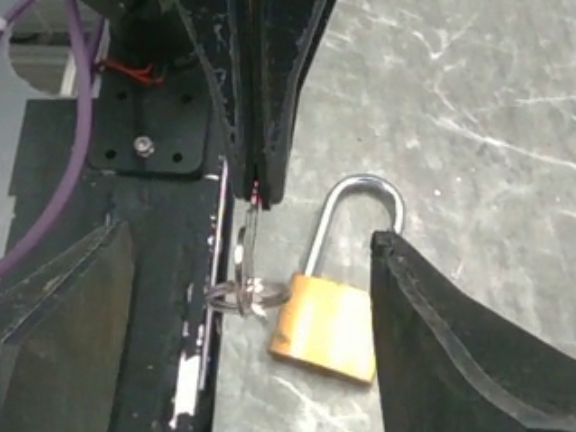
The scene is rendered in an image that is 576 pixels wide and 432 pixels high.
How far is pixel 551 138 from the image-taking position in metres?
0.468

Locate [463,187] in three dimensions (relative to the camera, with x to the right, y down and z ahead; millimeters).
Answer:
(102, -17, 458)

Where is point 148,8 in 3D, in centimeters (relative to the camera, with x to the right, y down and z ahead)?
(-7.2, -10.7, 39.6)

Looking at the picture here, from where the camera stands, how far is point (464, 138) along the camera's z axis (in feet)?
1.543

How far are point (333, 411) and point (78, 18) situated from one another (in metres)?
0.261

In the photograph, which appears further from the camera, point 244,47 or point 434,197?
point 434,197

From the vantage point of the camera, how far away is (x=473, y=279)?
0.438 meters

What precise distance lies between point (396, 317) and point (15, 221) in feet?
1.256

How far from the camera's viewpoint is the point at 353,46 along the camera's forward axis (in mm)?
496

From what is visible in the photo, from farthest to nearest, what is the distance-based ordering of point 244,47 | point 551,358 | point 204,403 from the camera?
1. point 204,403
2. point 244,47
3. point 551,358

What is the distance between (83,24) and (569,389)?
469 mm

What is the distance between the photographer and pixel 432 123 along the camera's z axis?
474 mm

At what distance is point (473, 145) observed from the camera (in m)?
0.468

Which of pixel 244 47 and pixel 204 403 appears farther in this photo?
pixel 204 403

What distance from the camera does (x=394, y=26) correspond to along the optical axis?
1.645ft

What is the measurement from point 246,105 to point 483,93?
34.2cm

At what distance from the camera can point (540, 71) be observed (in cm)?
48.5

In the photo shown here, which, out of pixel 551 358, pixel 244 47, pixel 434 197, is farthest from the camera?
pixel 434 197

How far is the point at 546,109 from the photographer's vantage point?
475 mm

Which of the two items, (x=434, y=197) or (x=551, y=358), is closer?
(x=551, y=358)

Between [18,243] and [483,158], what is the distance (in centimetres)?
26.8

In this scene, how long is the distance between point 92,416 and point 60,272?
0.074ft

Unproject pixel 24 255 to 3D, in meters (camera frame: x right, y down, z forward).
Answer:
(-0.149, 0.022, 0.442)
